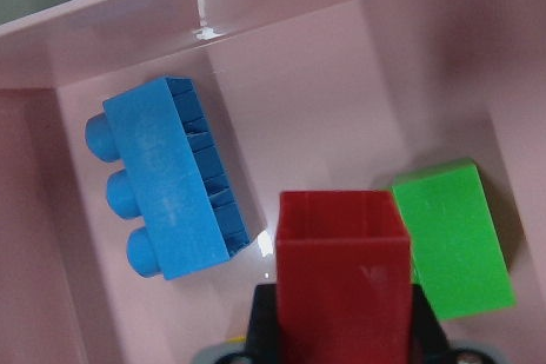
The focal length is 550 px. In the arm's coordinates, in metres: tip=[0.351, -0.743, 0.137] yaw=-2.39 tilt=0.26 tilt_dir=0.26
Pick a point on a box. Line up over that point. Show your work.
Box: at (477, 13)
Spot straight below the gripper: (338, 317)
Gap right in the picture ≈ 0.051 m
Gap up in the picture ≈ 0.109 m
Picture right, in the arm's axes = (cos(yaw), sin(yaw)) = (cos(-2.39), sin(-2.39)) = (-0.731, -0.683)
Picture up, in the arm's axes = (-sin(yaw), cos(yaw)) = (0.683, -0.731)
Move = gap right * picture right + gap up * picture up = 0.051 * (-0.731, -0.683) + 0.109 * (0.683, -0.731) = (0.037, -0.115) m
Goal = tip + move = (0.351, -0.743) + (0.037, -0.115) = (0.388, -0.858) m
Distance to move = sqrt(0.037^2 + (-0.115)^2) = 0.121 m
Lined up to begin with (within 0.02 m)? 0.121 >= 0.02, so no
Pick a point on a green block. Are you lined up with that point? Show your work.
Green block: at (458, 262)
Spot straight below the gripper: (338, 317)
Gap right in the picture ≈ 0.038 m
Gap up in the picture ≈ -0.005 m (as if seen from straight overhead; perspective puts the point's pixel above the landing spot)
Picture right, in the arm's axes = (cos(yaw), sin(yaw)) = (cos(-2.39), sin(-2.39)) = (-0.731, -0.683)
Picture up, in the arm's axes = (-sin(yaw), cos(yaw)) = (0.683, -0.731)
Move = gap right * picture right + gap up * picture up = 0.038 * (-0.731, -0.683) + (-0.005) * (0.683, -0.731) = (-0.031, -0.022) m
Goal = tip + move = (0.351, -0.743) + (-0.031, -0.022) = (0.320, -0.765) m
Distance to move = sqrt((-0.031)^2 + (-0.022)^2) = 0.038 m
Lined up (within 0.02 m)? 0.038 >= 0.02, so no
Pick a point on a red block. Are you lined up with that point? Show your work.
Red block: at (344, 243)
Spot straight below the gripper: (338, 317)
Gap right in the picture ≈ 0.007 m
Gap up in the picture ≈ 0.028 m
Picture right, in the arm's axes = (cos(yaw), sin(yaw)) = (cos(-2.39), sin(-2.39)) = (-0.731, -0.683)
Picture up, in the arm's axes = (-sin(yaw), cos(yaw)) = (0.683, -0.731)
Move = gap right * picture right + gap up * picture up = 0.007 * (-0.731, -0.683) + 0.028 * (0.683, -0.731) = (0.014, -0.025) m
Goal = tip + move = (0.351, -0.743) + (0.014, -0.025) = (0.365, -0.768) m
Distance to move = sqrt(0.014^2 + (-0.025)^2) = 0.029 m
Lined up (within 0.02 m)? 0.029 >= 0.02, so no
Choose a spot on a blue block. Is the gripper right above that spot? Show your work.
Blue block: at (152, 126)
Spot straight below the gripper: (338, 317)
Gap right in the picture ≈ -0.106 m
Gap up in the picture ≈ 0.058 m
Picture right, in the arm's axes = (cos(yaw), sin(yaw)) = (cos(-2.39), sin(-2.39)) = (-0.731, -0.683)
Picture up, in the arm's axes = (-sin(yaw), cos(yaw)) = (0.683, -0.731)
Move = gap right * picture right + gap up * picture up = -0.106 * (-0.731, -0.683) + 0.058 * (0.683, -0.731) = (0.117, 0.030) m
Goal = tip + move = (0.351, -0.743) + (0.117, 0.030) = (0.468, -0.713) m
Distance to move = sqrt(0.117^2 + 0.030^2) = 0.121 m
Lined up (within 0.02 m)? 0.121 >= 0.02, so no
